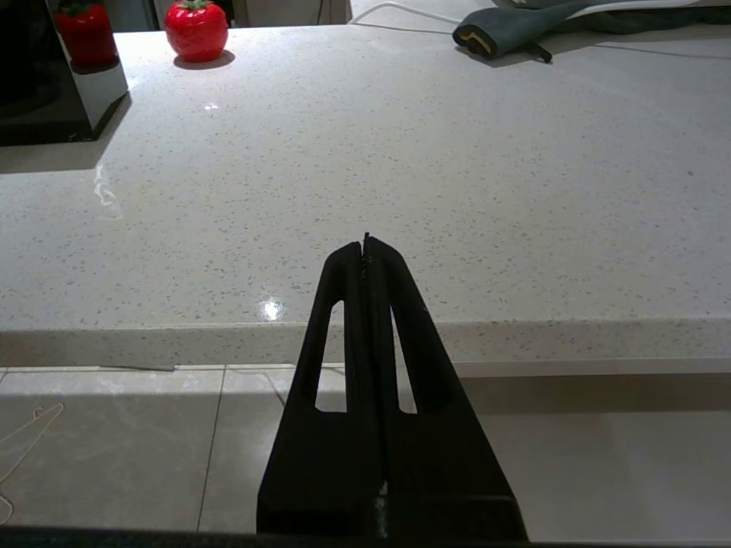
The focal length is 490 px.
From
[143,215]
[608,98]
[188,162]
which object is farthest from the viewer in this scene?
[608,98]

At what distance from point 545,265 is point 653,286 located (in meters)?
0.06

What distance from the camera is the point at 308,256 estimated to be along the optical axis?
0.32 meters

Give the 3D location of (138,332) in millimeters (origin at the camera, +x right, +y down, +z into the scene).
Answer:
(-132, 34, 276)

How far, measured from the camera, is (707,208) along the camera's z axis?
367 millimetres

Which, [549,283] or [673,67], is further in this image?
[673,67]

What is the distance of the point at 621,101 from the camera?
1.566 ft

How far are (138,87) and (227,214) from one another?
27.9cm

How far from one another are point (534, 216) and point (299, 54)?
370mm

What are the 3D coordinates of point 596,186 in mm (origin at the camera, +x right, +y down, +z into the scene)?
(173, -66, 383)

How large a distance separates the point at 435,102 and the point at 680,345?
0.30 metres

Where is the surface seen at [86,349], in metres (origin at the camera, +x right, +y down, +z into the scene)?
(-0.167, 0.045, 0.281)

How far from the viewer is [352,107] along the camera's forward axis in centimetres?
47.5

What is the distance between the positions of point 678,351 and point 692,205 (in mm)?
122

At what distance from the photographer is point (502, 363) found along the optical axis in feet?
1.03

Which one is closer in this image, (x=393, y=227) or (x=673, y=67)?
(x=393, y=227)

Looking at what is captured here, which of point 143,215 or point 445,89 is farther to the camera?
point 445,89

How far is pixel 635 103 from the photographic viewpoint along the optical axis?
475 mm

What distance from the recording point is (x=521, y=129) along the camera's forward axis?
0.44m

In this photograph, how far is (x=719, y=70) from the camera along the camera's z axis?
522mm

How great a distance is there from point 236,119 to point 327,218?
0.596ft

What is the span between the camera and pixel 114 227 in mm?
345

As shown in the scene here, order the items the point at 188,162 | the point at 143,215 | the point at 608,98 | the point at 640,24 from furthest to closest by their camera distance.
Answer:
the point at 640,24 > the point at 608,98 > the point at 188,162 > the point at 143,215
